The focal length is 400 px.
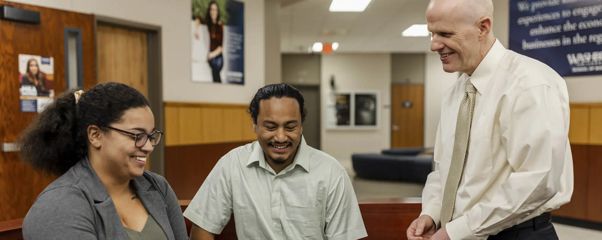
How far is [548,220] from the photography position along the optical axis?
126 centimetres

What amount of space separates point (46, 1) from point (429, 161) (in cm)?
535

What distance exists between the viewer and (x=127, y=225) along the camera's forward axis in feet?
4.43

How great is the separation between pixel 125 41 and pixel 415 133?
8.38 m

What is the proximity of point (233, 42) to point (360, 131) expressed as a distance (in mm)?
6434

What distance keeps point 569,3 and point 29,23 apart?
17.2ft

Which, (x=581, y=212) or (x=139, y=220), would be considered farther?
(x=581, y=212)

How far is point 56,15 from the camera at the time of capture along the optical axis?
3.62 metres

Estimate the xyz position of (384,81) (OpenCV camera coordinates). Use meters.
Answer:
(2.30, -1.06, 11.09)

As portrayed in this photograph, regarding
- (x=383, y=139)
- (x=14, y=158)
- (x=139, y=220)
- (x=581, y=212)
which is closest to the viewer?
(x=139, y=220)

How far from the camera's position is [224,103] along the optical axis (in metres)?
5.35

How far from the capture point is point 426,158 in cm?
650

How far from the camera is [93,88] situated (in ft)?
4.31

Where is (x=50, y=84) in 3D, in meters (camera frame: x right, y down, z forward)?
(-2.22, -0.32, 3.57)

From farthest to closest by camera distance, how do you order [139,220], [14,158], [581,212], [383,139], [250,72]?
[383,139] → [250,72] → [581,212] → [14,158] → [139,220]

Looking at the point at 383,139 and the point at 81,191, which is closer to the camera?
the point at 81,191

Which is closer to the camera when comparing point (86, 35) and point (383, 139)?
point (86, 35)

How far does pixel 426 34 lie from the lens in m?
8.71

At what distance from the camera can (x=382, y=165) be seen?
6875mm

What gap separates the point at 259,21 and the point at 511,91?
4.95 metres

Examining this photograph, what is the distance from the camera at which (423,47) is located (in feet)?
33.7

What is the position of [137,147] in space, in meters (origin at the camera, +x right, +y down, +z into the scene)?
(-0.53, 0.09, 1.29)

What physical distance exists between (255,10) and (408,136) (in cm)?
669
